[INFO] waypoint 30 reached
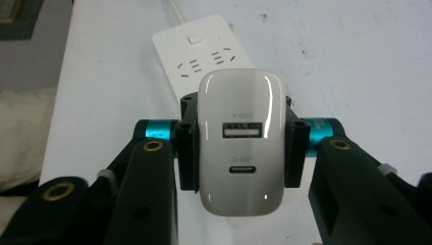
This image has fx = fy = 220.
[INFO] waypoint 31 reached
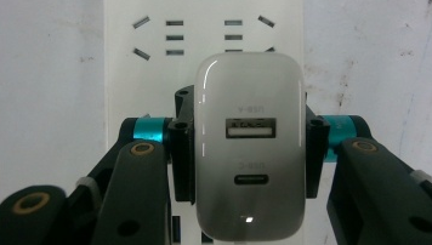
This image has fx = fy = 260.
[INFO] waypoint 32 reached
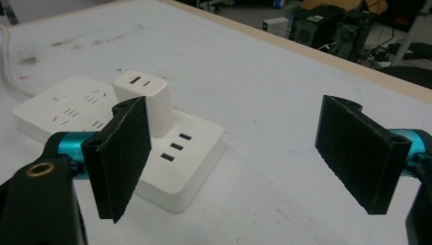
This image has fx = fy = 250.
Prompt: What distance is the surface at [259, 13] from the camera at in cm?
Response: ~263.9cm

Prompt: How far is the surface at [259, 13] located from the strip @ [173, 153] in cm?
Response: ~274.9cm

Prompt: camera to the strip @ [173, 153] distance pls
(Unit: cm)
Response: ~21.3cm

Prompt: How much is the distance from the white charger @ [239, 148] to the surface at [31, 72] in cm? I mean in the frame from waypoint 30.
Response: ~129.7cm

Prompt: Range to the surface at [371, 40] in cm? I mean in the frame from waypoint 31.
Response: ~14.5cm

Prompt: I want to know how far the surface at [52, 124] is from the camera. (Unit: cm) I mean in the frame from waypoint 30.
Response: ~23.3cm

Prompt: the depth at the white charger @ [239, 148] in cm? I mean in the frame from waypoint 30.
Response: ~9.0cm

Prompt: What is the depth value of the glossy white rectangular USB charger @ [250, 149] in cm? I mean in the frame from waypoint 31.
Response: ~7.4cm

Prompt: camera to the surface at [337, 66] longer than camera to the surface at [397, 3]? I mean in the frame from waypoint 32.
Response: No

